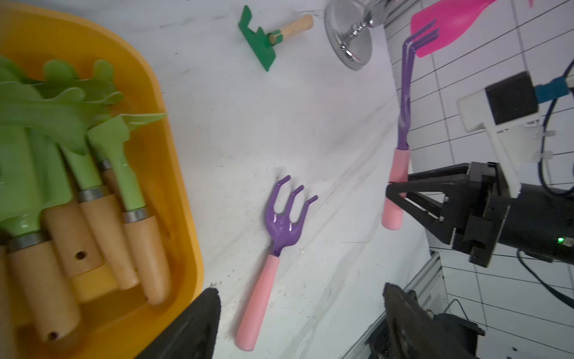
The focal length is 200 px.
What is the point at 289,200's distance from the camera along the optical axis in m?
0.318

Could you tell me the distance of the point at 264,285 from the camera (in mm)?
260

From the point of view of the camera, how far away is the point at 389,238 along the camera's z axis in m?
0.488

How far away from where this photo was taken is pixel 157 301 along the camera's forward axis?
0.587ft

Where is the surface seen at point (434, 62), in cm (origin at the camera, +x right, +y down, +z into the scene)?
(39.5, -31.6, 57.5)

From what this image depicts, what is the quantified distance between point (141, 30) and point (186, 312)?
28.5 centimetres

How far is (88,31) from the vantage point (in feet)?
0.500

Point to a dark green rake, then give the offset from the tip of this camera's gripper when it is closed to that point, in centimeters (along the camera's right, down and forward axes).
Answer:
(261, 40), offset (-5.2, -24.7, 20.7)

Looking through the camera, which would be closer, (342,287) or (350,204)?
(342,287)

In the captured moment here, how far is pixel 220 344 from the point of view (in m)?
0.239

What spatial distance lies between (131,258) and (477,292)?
2.663 ft

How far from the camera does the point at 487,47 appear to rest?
0.494 meters

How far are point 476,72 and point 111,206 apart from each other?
761 mm

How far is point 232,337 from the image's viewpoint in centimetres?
24.9

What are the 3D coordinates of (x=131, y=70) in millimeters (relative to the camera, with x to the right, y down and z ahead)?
(-143, -89, 175)

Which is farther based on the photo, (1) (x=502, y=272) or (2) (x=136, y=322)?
(1) (x=502, y=272)

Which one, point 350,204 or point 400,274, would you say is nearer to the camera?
point 350,204

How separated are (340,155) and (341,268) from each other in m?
0.204
